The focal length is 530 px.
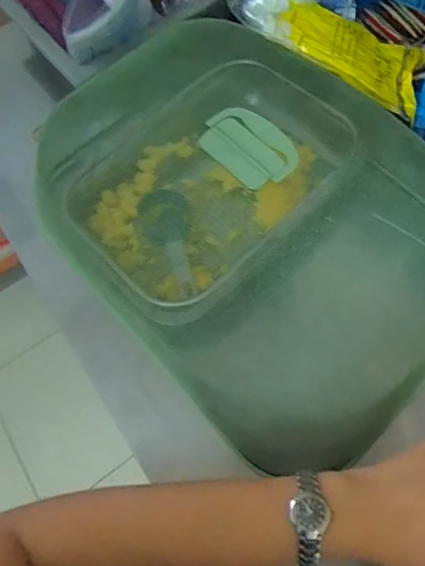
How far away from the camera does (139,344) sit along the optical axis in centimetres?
51.4

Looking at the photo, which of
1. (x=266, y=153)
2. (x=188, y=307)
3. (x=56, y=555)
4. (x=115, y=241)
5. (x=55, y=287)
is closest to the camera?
(x=56, y=555)

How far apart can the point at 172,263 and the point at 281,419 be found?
0.640 feet

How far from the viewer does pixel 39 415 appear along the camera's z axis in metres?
1.33

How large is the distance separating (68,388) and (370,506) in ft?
3.67

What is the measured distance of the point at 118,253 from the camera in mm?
578

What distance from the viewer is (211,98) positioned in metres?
0.63

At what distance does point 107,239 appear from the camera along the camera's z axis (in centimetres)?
56.9

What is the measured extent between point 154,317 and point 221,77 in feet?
1.00

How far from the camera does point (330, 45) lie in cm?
54.2

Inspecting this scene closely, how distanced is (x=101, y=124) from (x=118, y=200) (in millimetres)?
106

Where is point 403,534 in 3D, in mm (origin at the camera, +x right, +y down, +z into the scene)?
(119, 155, 334)

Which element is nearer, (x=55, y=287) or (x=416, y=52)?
(x=416, y=52)

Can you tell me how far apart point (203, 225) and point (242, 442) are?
240mm

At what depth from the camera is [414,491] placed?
1.115ft

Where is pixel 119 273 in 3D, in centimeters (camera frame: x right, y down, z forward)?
(-8.3, -1.0, 48.8)

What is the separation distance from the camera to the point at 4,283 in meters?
1.48

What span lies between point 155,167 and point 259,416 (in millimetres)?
308

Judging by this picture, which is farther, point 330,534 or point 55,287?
point 55,287

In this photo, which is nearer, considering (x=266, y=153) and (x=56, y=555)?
(x=56, y=555)

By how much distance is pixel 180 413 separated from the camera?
53.0 cm

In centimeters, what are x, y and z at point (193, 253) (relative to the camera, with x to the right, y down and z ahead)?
(-2.0, -3.3, 57.2)

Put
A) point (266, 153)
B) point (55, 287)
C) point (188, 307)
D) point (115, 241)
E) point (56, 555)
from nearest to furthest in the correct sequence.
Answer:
point (56, 555), point (266, 153), point (188, 307), point (115, 241), point (55, 287)
